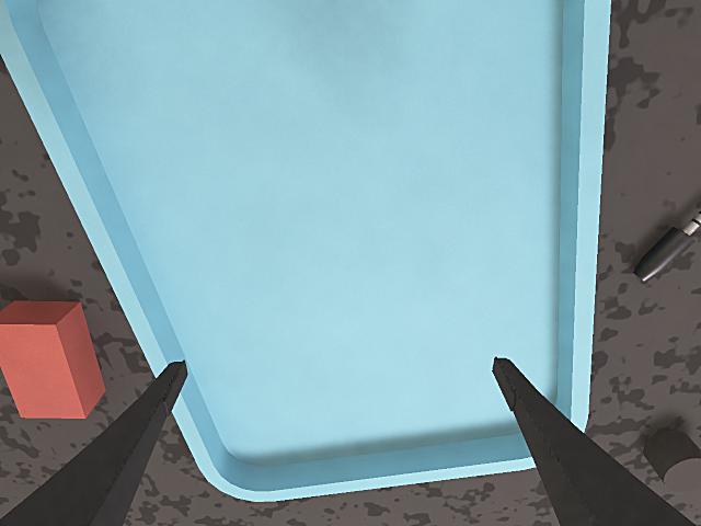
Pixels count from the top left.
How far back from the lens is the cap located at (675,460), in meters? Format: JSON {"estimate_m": 0.210}
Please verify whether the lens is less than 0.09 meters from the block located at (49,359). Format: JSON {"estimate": false}
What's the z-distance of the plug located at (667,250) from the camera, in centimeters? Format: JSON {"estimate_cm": 17.2}
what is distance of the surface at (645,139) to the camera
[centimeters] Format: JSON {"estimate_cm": 16.2}
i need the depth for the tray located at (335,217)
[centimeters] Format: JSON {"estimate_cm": 17.2}
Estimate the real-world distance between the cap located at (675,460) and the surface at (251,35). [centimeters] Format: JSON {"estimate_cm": 26.0}
